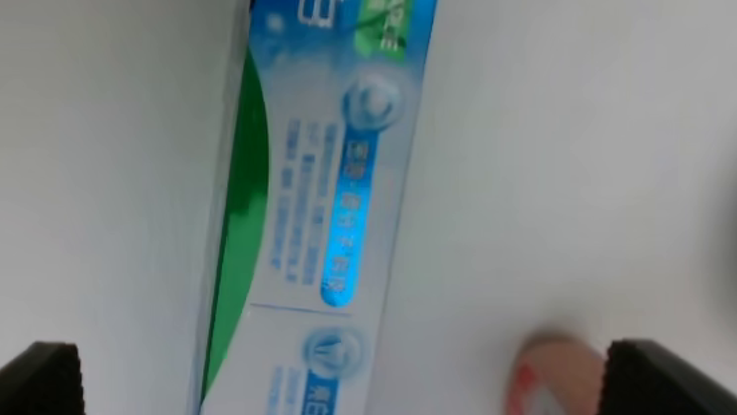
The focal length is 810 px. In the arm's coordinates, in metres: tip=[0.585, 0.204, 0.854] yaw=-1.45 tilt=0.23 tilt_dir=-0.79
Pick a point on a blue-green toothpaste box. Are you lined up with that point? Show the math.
Blue-green toothpaste box: at (327, 192)
Going straight down, the gripper lands at: (268, 199)
Offset right in the picture ≈ 0.015 m
Offset up in the picture ≈ 0.001 m
Picture right, in the arm's axes = (cos(yaw), sin(yaw)) = (cos(-1.45), sin(-1.45)) = (0.121, -0.993)
Picture up, in the arm's axes = (-sin(yaw), cos(yaw)) = (0.993, 0.121)
Move = offset right × picture right + offset up × picture up = 0.015 × (0.121, -0.993) + 0.001 × (0.993, 0.121) = (0.003, -0.015) m
New position = tip + move = (0.585, 0.204) + (0.003, -0.015) = (0.588, 0.189) m
Distance to move = √(0.003² + (-0.015)²) = 0.015 m
Lined up (within 0.02 m)? 0.015 < 0.02, so yes
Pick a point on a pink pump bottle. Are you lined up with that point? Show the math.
Pink pump bottle: at (547, 407)
Going straight down, the gripper lands at: (268, 199)
Offset right in the picture ≈ 0.085 m
Offset up in the picture ≈ -0.074 m
Picture right, in the arm's axes = (cos(yaw), sin(yaw)) = (cos(-1.45), sin(-1.45)) = (0.121, -0.993)
Picture up, in the arm's axes = (-sin(yaw), cos(yaw)) = (0.993, 0.121)
Move = offset right × picture right + offset up × picture up = 0.085 × (0.121, -0.993) + (-0.074) × (0.993, 0.121) = (-0.063, -0.093) m
New position = tip + move = (0.585, 0.204) + (-0.063, -0.093) = (0.522, 0.111) m
Distance to move = √((-0.063)² + (-0.093)²) = 0.112 m
Lined up (within 0.02 m)? 0.112 ≥ 0.02, so no
